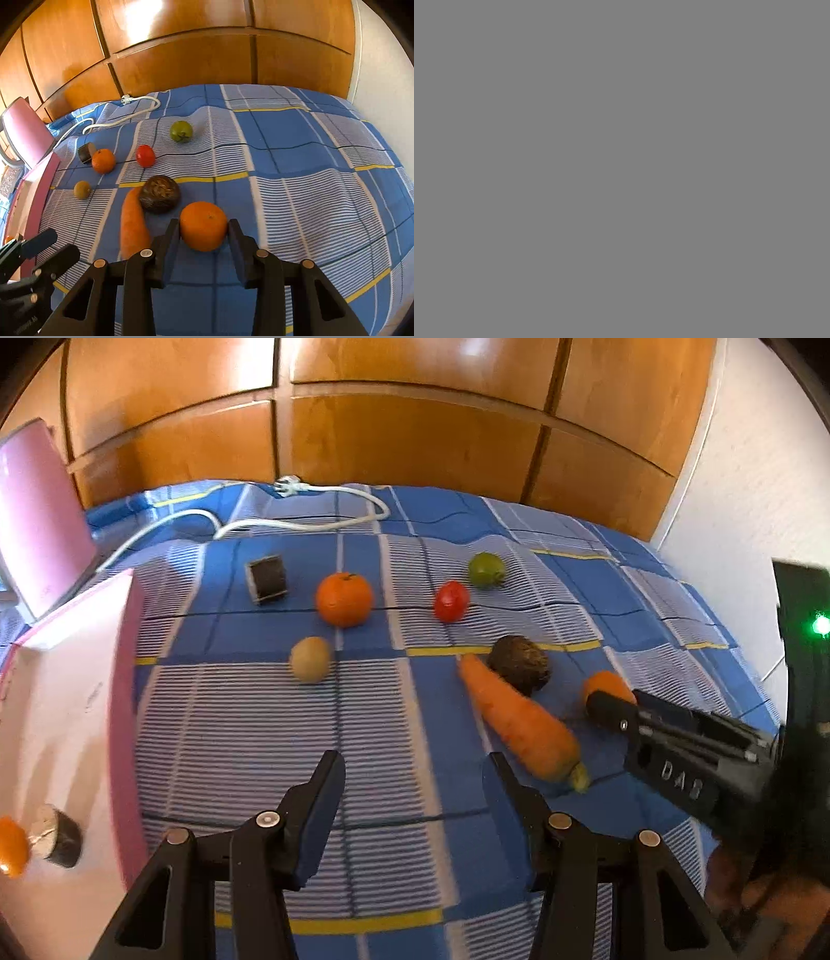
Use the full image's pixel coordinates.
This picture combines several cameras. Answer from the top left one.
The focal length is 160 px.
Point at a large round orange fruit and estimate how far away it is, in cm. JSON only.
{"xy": [203, 226], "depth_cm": 9.8}
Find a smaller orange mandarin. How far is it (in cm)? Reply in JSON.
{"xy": [103, 161], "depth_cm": 19.2}
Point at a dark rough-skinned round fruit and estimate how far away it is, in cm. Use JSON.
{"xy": [159, 194], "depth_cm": 14.5}
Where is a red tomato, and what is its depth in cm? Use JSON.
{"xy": [146, 156], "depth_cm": 18.7}
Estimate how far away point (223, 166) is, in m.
0.180
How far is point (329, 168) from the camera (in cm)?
15.1
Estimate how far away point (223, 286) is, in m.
0.101
